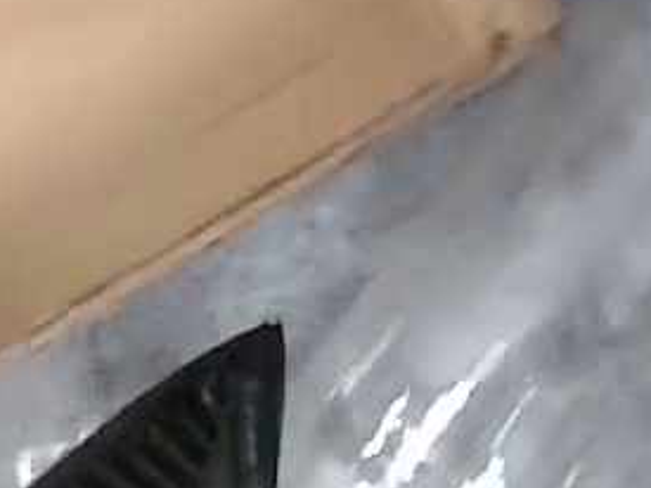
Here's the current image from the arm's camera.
3D distance between the surface at <169, 366> and the surface at <531, 67>	7.5 centimetres.
distance from the surface at <566, 368> to the surface at <245, 420>	5.8 centimetres.
camera range to the surface at <245, 420>	11.6 centimetres.
camera-to-surface at <178, 401> distance	11.7 centimetres.
farther from camera (the surface at <531, 67> vs the surface at <169, 366>)	The surface at <169, 366>.
depth reading for the surface at <566, 368>	15.5 centimetres.
